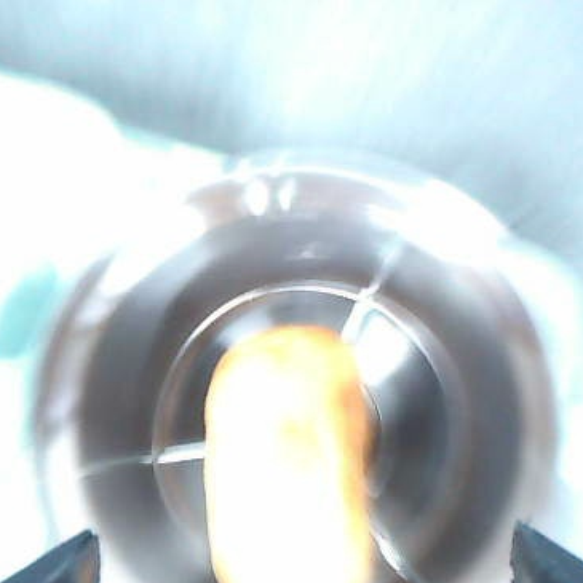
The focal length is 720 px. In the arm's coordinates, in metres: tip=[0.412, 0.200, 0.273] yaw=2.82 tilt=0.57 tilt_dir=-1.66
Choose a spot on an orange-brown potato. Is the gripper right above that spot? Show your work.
Orange-brown potato: at (285, 475)
Where the gripper would land: (352, 533)
Error right in the picture ~ -0.020 m
Error up in the picture ~ 0.018 m
Picture right, in the arm's axes = (cos(yaw), sin(yaw)) = (cos(2.82), sin(2.82)) = (-0.949, 0.316)
Picture up, in the arm's axes = (-sin(yaw), cos(yaw)) = (-0.316, -0.949)
Move = error right * picture right + error up * picture up = -0.020 * (-0.949, 0.316) + 0.018 * (-0.316, -0.949) = (0.013, -0.023) m
Target = tip + move = (0.412, 0.200) + (0.013, -0.023) = (0.425, 0.177) m
Distance to move = sqrt(0.013**2 + (-0.023)**2) = 0.026 m
Lined up (within 0.02 m)? 0.026 >= 0.02, so no
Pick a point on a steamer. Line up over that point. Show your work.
Steamer: at (99, 430)
Where the gripper would land: (352, 533)
Error right in the picture ~ -0.083 m
Error up in the picture ~ 0.032 m
Picture right, in the arm's axes = (cos(yaw), sin(yaw)) = (cos(2.82), sin(2.82)) = (-0.949, 0.316)
Picture up, in the arm's axes = (-sin(yaw), cos(yaw)) = (-0.316, -0.949)
Move = error right * picture right + error up * picture up = -0.083 * (-0.949, 0.316) + 0.032 * (-0.316, -0.949) = (0.069, -0.057) m
Target = tip + move = (0.412, 0.200) + (0.069, -0.057) = (0.481, 0.143) m
Distance to move = sqrt(0.069**2 + (-0.057)**2) = 0.089 m
Lined up already (within 0.02 m)? 0.089 >= 0.02, so no
